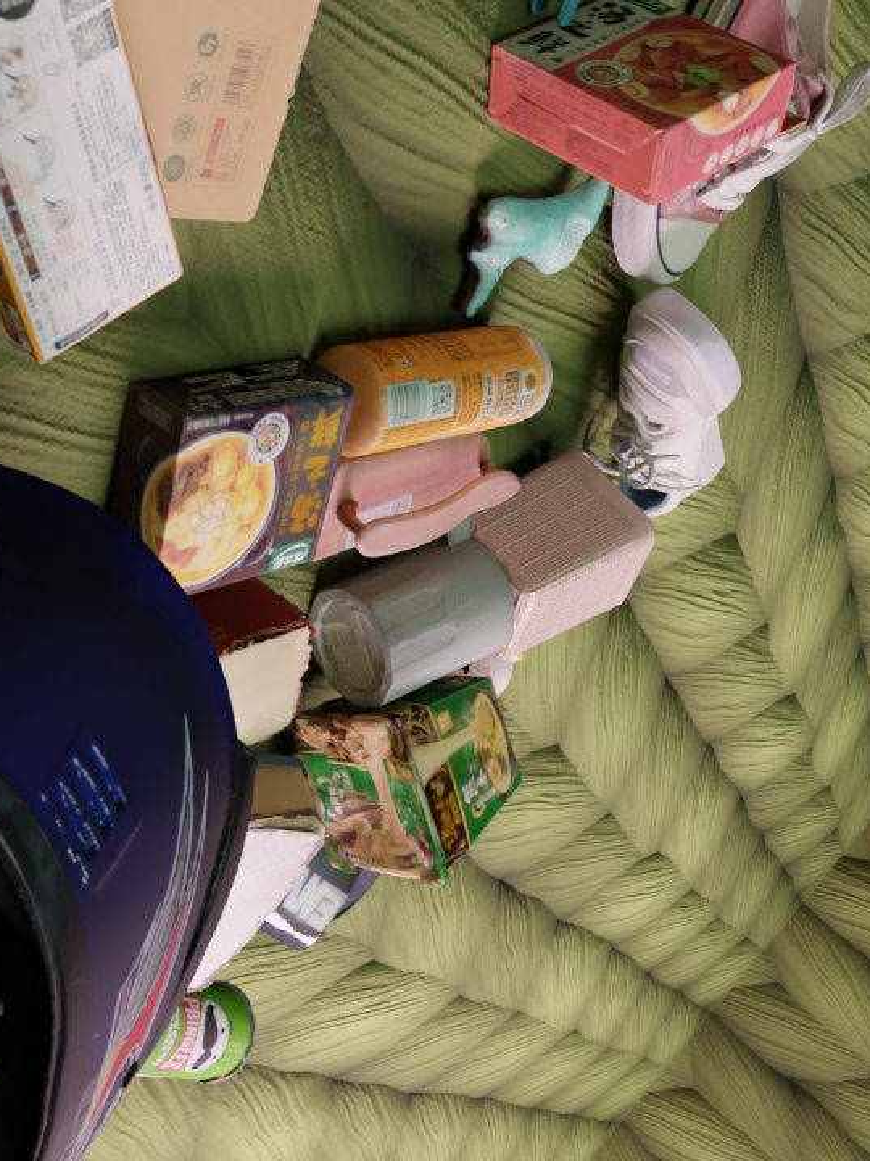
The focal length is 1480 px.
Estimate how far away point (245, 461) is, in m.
0.72
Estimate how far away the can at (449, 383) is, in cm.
80.9
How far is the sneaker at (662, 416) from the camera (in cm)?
99.0
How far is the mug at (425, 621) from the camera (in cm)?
91.0
